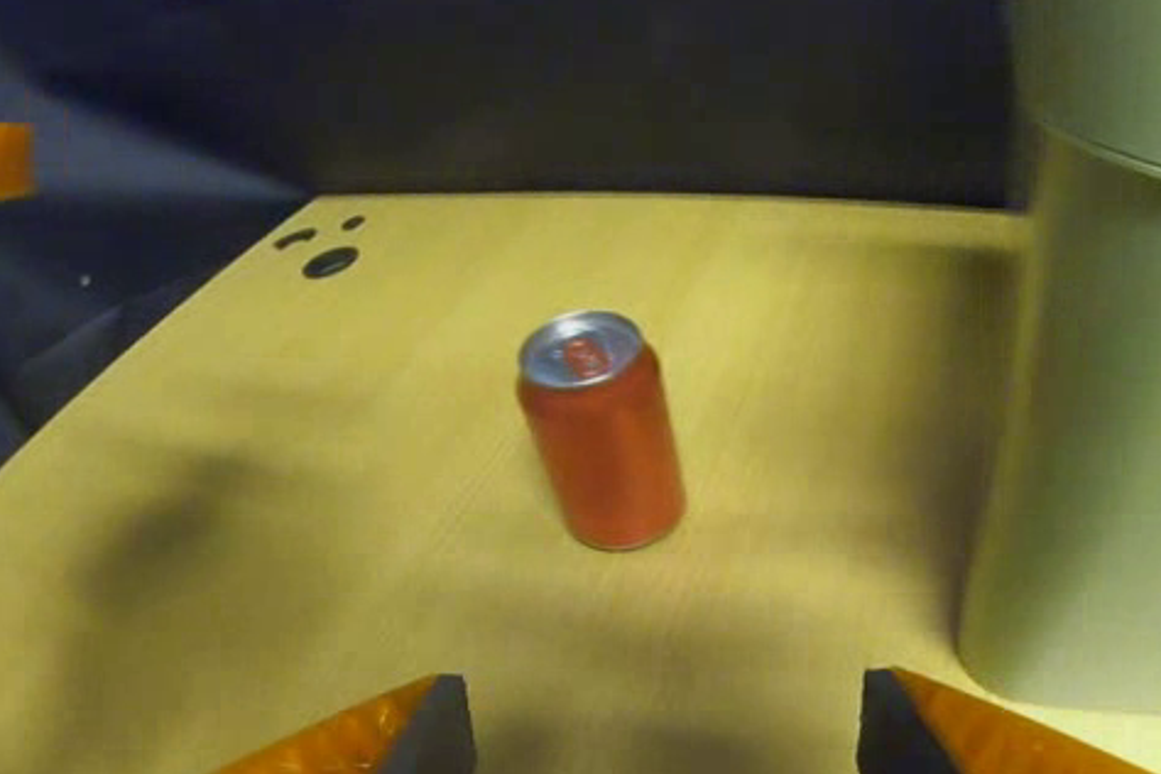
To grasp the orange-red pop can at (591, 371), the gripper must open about 0.05 m.
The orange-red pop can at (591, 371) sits 0.31 m from the camera.
